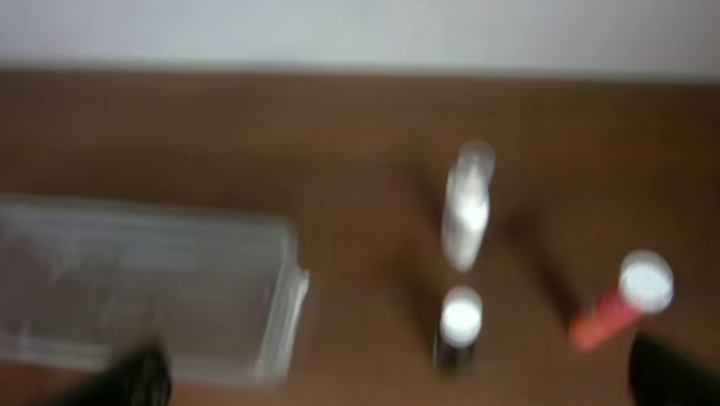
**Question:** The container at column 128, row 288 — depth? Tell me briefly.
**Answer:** 0.493 metres, roughly.

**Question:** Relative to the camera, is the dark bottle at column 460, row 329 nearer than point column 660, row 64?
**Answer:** yes

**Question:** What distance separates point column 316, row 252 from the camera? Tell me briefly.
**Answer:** I'd say 0.495 metres.

